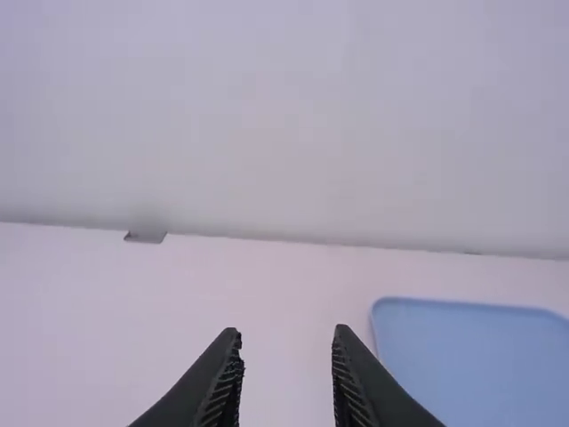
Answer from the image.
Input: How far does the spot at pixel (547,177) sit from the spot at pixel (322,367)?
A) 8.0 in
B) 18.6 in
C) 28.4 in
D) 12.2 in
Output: B) 18.6 in
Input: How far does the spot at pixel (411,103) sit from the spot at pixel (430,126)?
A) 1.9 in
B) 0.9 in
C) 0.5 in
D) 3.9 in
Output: A) 1.9 in
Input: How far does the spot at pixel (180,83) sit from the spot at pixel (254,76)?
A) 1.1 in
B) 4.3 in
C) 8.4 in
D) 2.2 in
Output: B) 4.3 in
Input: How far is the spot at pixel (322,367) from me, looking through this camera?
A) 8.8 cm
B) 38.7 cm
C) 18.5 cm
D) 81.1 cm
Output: B) 38.7 cm
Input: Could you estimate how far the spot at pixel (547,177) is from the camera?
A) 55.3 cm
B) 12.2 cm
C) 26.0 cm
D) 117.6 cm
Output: A) 55.3 cm
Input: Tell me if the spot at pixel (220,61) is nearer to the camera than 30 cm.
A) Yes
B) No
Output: B) No
